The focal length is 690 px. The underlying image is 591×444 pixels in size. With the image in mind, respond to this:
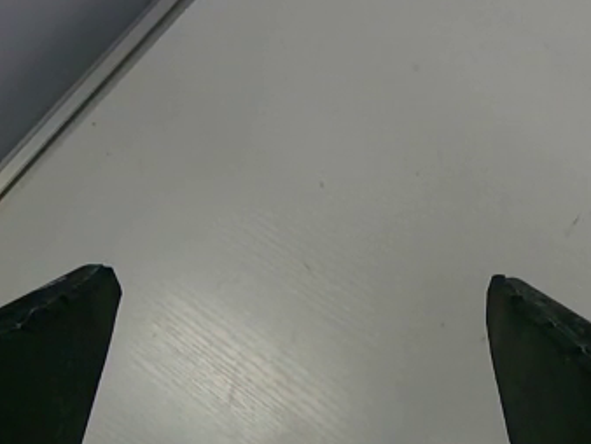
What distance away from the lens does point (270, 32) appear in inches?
18.80

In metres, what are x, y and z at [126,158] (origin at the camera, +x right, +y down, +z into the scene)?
(-0.106, -0.040, 0.438)

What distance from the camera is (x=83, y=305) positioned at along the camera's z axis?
13.5 cm

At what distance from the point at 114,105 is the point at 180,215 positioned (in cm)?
8.8

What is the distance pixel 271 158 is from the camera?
1.466ft

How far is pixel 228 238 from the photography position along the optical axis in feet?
1.400

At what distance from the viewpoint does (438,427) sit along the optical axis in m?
0.400

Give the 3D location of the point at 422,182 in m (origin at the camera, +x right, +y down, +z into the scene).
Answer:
(0.084, -0.026, 0.450)

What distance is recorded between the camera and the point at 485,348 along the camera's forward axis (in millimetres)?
417

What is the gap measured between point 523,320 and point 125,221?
1.107 feet

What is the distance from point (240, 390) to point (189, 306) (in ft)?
0.189

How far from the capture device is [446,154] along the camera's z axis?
458 mm

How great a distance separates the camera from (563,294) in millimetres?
434

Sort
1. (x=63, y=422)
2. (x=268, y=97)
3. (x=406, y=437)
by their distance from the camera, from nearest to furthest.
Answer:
(x=63, y=422) → (x=406, y=437) → (x=268, y=97)

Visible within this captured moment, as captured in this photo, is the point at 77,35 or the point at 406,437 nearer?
the point at 406,437

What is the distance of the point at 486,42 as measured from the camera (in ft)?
1.610

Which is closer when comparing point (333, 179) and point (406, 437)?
point (406, 437)

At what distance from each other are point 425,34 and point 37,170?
11.00 inches

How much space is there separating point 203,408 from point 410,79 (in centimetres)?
25.7

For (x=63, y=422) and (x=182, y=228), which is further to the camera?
(x=182, y=228)

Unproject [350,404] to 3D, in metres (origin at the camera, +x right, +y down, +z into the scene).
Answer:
(0.032, 0.106, 0.400)

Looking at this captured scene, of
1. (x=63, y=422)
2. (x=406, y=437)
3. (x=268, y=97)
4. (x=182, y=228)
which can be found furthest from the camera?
(x=268, y=97)

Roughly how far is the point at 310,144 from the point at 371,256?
0.085 meters
